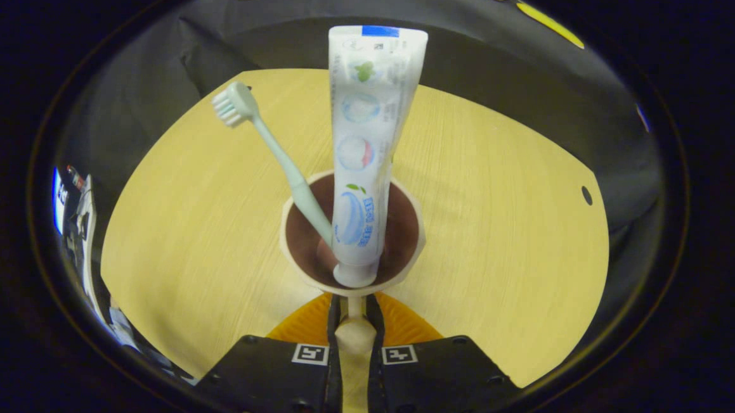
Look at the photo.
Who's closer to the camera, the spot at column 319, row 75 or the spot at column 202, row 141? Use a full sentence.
Between the spot at column 319, row 75 and the spot at column 202, row 141, the one more in the foreground is the spot at column 202, row 141.
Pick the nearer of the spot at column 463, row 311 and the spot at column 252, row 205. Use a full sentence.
Looking at the spot at column 463, row 311 and the spot at column 252, row 205, the camera sits closer to the spot at column 463, row 311.
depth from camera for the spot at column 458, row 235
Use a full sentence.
The camera sees the spot at column 458, row 235 at a depth of 0.205 m.
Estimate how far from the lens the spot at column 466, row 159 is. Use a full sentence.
The z-distance from the camera to the spot at column 466, row 159 is 0.263 m.
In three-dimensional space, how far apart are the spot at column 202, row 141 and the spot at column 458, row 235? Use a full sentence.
The vector from the spot at column 202, row 141 to the spot at column 458, row 235 has a length of 0.421 m.
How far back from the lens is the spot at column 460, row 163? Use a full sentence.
The estimated depth of the spot at column 460, row 163 from the camera is 0.257 m.
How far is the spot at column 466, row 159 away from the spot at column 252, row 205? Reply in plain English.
Straight-line distance, the spot at column 466, row 159 to the spot at column 252, row 205: 0.289 m.
